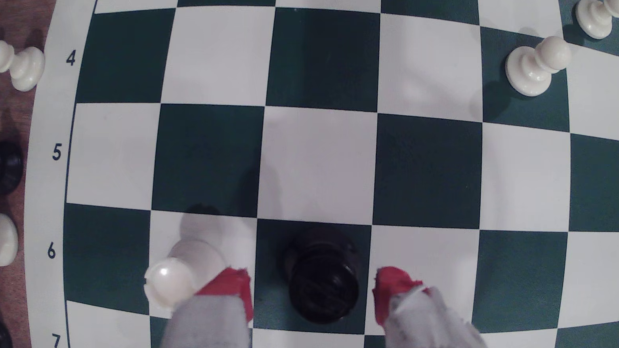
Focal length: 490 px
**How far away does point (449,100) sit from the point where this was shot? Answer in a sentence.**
The image puts point (449,100) at a depth of 15.9 cm.

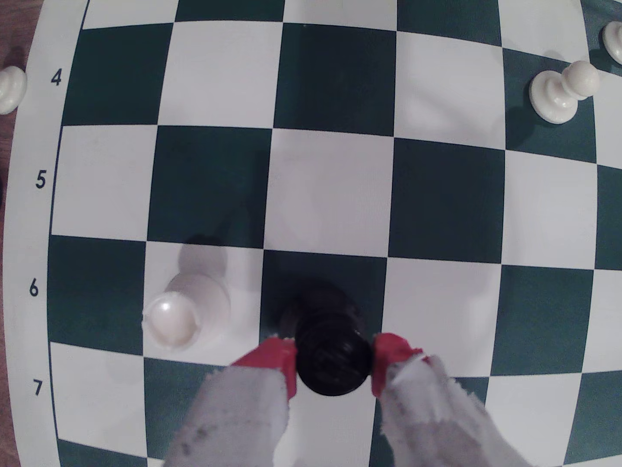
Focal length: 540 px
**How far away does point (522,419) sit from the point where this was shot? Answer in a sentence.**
The image puts point (522,419) at a depth of 15.7 cm.

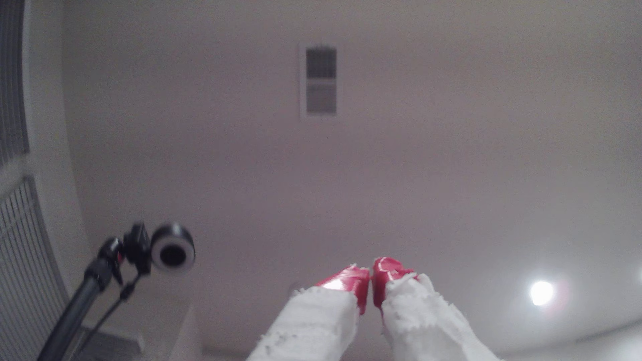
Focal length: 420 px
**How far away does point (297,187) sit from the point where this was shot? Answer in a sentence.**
The image puts point (297,187) at a depth of 160.9 cm.

